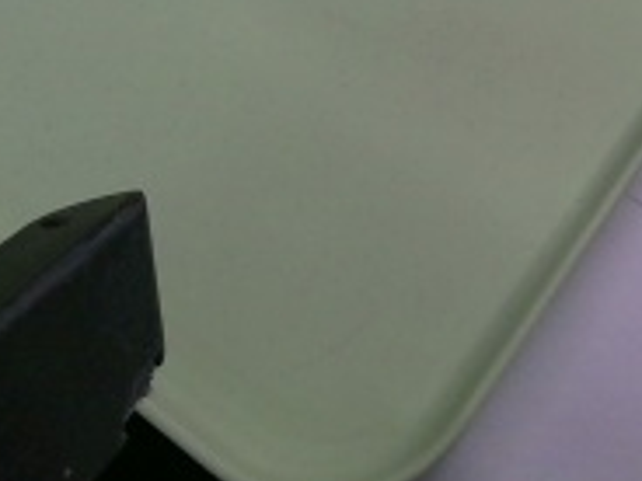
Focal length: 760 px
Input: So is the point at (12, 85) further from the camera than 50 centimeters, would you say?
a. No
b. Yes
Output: a
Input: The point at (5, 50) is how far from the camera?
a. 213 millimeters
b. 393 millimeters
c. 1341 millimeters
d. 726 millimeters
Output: a
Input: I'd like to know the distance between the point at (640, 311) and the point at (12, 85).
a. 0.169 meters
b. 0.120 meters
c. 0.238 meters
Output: a
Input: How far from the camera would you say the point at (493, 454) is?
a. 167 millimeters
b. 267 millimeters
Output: a
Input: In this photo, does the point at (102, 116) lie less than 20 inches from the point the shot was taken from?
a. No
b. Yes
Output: b
